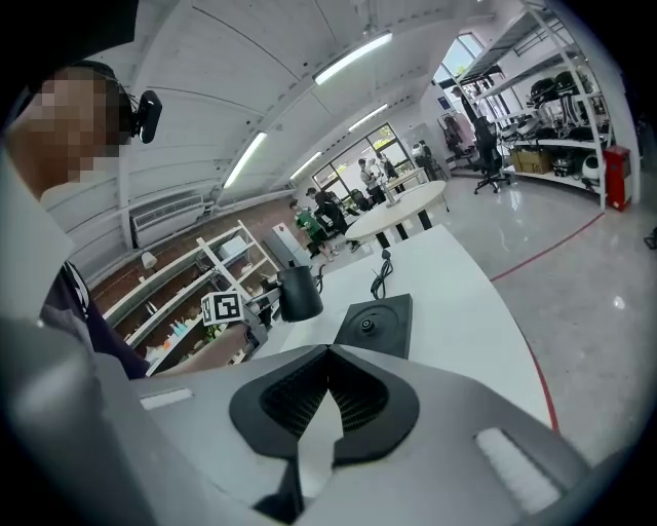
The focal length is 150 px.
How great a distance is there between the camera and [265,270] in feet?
11.380

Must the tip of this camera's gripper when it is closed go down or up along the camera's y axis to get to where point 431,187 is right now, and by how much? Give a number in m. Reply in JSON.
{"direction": "up", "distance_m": 0.711}

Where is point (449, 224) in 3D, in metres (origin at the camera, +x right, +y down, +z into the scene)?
(1.701, -0.622, 1.863)

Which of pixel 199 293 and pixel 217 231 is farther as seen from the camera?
pixel 217 231

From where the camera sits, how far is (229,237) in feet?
9.040

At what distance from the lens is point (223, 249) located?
95.33 inches

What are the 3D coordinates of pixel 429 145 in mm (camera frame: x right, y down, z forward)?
(2967, -3646, 3447)

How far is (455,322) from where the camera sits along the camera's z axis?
22.4 cm

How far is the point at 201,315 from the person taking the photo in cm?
176.9

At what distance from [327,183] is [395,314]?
5432mm

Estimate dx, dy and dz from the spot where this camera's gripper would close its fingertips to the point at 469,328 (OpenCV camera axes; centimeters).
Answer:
(23.8, 4.6, 9.0)

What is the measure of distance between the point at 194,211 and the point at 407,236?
333.0 centimetres

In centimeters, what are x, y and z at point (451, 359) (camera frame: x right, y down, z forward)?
(18.6, 13.9, 18.2)

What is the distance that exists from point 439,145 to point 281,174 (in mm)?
4797

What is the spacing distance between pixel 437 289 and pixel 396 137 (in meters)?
5.786

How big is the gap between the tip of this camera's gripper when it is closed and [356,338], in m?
0.236

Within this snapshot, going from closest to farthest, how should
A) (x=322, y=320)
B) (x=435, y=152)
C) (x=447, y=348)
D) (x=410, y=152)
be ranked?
(x=447, y=348)
(x=322, y=320)
(x=435, y=152)
(x=410, y=152)

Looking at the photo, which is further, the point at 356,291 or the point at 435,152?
the point at 435,152

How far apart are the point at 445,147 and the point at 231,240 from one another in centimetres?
621.5

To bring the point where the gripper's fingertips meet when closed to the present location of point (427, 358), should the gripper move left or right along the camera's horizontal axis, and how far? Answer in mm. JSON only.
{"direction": "right", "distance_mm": 167}

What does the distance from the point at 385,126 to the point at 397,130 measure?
408mm

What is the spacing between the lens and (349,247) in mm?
3811

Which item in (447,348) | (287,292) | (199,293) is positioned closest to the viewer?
(447,348)

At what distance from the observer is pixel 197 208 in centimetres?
218.5

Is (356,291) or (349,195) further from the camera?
(349,195)

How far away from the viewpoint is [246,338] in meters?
0.309

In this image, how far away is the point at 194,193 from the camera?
215.3cm
